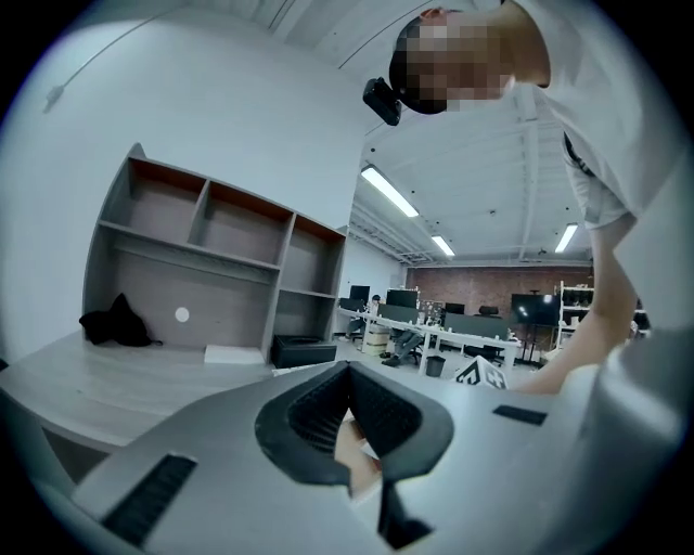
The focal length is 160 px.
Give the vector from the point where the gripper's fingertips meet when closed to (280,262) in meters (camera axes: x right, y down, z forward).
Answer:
(-0.231, -0.106, 0.432)

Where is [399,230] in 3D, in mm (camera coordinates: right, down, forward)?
(1384, -1219, 3951)

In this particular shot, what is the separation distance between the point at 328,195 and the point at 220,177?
0.505 m

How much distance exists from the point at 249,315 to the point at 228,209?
41.5 cm

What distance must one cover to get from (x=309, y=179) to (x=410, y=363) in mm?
3381

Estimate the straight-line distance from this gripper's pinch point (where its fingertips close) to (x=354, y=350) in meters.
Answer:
3.384

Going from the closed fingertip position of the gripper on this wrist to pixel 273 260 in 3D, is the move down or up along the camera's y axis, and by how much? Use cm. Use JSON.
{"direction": "up", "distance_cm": 12.4}

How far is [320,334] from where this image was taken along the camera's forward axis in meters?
0.717

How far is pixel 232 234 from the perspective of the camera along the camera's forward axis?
0.531m

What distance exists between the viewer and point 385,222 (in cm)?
360.4

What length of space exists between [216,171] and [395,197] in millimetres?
2159

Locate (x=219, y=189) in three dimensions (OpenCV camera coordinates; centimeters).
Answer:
(-41.5, -29.5, 42.3)

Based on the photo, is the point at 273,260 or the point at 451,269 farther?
the point at 451,269

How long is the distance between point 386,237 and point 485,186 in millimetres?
2901

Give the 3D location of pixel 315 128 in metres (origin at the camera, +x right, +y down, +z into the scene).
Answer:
(-0.170, -0.851, 0.727)

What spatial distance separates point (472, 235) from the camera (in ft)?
10.827

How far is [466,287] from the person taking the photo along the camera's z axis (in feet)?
14.095

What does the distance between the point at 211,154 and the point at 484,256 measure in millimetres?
5799

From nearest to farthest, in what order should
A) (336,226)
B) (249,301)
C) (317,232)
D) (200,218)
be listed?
(200,218), (249,301), (317,232), (336,226)

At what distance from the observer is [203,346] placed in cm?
45.6

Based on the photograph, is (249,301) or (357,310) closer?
(249,301)

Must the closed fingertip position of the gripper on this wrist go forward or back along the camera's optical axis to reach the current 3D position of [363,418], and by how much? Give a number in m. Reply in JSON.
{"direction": "back", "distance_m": 0.026}

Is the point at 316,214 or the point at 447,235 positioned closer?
the point at 316,214

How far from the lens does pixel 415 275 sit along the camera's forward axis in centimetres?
545.0

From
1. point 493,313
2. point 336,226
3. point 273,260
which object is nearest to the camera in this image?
point 273,260

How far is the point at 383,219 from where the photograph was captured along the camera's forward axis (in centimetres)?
352.6

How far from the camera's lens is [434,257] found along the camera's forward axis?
194.85 inches
